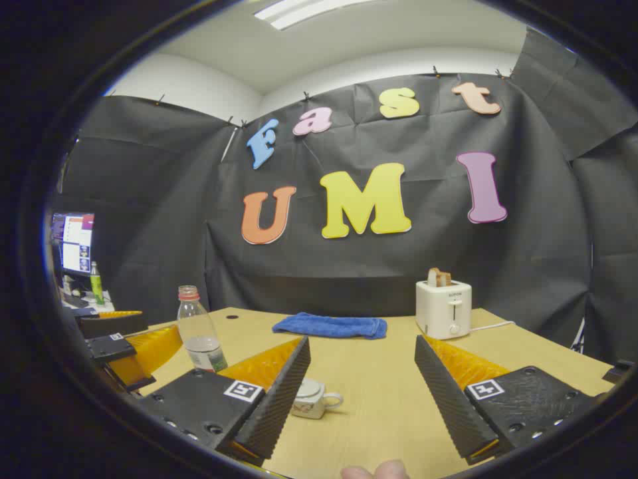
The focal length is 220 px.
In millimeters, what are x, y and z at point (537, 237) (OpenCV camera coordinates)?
(728, -18, 427)

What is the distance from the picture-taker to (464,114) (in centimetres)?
59.8

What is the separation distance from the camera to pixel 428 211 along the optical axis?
66.0 cm

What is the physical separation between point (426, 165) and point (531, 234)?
0.495 m

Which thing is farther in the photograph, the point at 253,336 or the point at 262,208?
the point at 262,208

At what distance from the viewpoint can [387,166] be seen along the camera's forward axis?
767mm

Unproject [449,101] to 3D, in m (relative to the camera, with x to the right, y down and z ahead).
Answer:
(0.556, -0.758, 0.644)

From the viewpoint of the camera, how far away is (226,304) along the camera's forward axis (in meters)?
1.078

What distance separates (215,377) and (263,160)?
1.263 meters

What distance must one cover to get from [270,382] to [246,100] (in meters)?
2.578

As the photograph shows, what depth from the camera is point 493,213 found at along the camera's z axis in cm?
51.7

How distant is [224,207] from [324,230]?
702 millimetres

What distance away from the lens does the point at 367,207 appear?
2.596 ft

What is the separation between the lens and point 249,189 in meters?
1.145

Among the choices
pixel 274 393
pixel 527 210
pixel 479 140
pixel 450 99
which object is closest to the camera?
pixel 274 393

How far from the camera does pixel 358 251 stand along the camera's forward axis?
78.3 centimetres

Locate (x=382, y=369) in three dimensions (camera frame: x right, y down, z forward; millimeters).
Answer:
(115, 306, 346)

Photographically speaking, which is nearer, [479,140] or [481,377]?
[481,377]

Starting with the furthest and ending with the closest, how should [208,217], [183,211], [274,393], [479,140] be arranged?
1. [208,217]
2. [183,211]
3. [479,140]
4. [274,393]

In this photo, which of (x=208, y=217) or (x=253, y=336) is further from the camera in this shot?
(x=208, y=217)

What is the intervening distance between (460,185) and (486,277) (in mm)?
385

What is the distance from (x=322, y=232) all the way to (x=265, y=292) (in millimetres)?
428

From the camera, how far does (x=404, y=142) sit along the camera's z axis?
0.756 meters
